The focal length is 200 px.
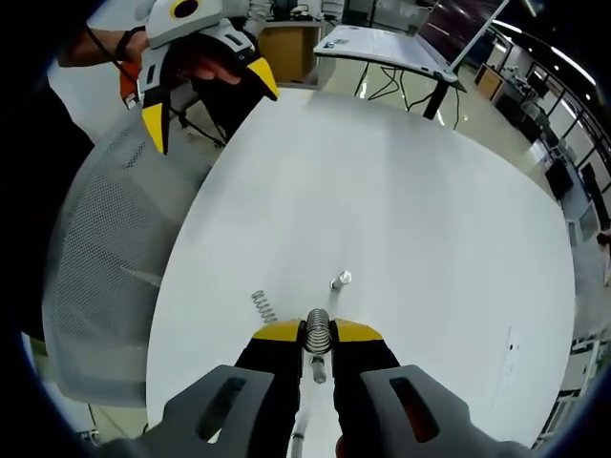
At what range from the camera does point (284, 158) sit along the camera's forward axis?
0.978 feet

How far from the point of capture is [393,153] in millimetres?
314

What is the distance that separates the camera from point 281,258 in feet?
0.781

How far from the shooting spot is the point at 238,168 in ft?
0.950

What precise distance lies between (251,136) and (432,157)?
339 mm

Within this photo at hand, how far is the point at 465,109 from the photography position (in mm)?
1878

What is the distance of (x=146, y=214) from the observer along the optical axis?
0.732 feet

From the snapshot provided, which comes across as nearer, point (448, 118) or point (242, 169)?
point (242, 169)

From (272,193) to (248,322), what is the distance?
0.561 feet

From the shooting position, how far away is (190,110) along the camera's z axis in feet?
4.762

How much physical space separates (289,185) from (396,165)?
0.588 ft

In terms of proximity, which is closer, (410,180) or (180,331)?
(180,331)

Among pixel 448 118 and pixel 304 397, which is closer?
pixel 304 397

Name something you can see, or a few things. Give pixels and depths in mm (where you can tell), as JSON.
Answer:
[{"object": "pin", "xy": [341, 279], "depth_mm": 173}, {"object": "mesh chair", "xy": [96, 248]}, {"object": "spring", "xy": [317, 330], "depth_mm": 104}]

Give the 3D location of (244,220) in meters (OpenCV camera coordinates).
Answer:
(-0.090, -0.016, 0.256)

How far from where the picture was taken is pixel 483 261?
0.795 feet

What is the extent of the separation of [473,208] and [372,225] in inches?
8.41

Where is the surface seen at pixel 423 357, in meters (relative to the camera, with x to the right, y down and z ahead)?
(0.138, 0.157, 0.192)
